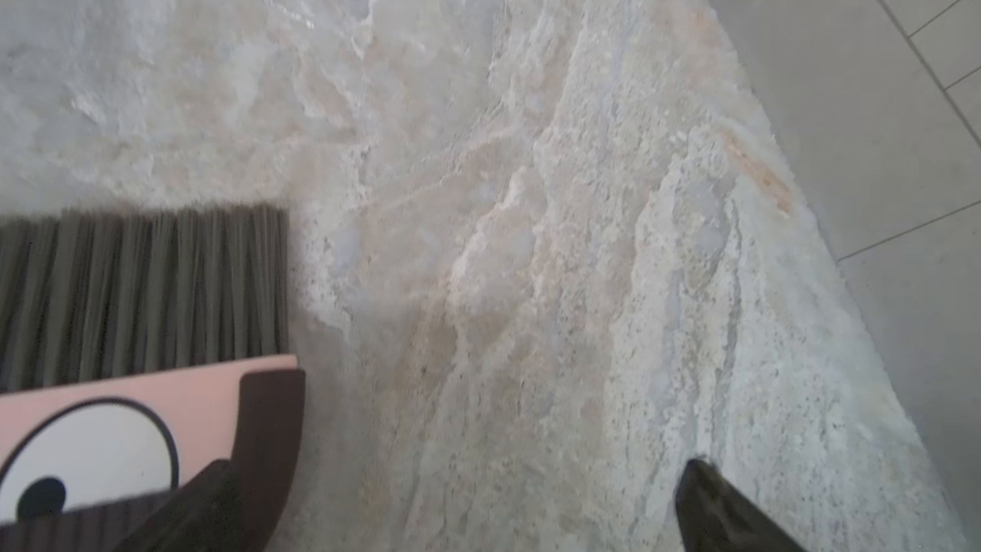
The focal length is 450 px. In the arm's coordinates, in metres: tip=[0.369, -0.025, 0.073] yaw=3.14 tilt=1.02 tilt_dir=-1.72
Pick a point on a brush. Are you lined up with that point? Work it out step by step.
Brush: at (52, 282)
Where the gripper would land if lowered straight down: (397, 501)
Gap right in the picture ≈ -0.113 m
Gap up in the picture ≈ 0.057 m
Picture right, in the arm's axes = (cos(yaw), sin(yaw)) = (cos(3.14), sin(3.14)) = (-1.000, 0.002)
Picture up, in the arm's axes = (-sin(yaw), cos(yaw)) = (-0.002, -1.000)
Move = gap right × picture right + gap up × picture up = -0.113 × (-1.000, 0.002) + 0.057 × (-0.002, -1.000) = (0.113, -0.057) m
New position = tip + move = (0.369, -0.025) + (0.113, -0.057) = (0.482, -0.082) m
Length of the move = √(0.113² + (-0.057)²) = 0.127 m
Lined up (within 0.02 m)? 0.127 ≥ 0.02, so no
